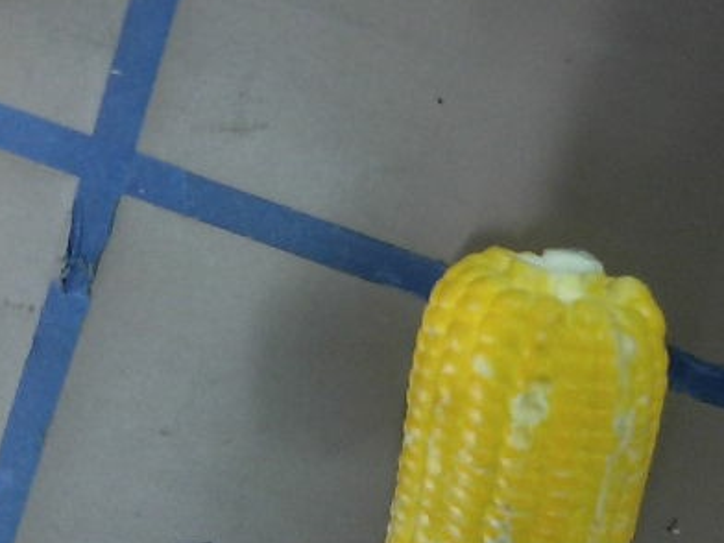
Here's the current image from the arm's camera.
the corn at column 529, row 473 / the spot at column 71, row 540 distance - 127 mm.
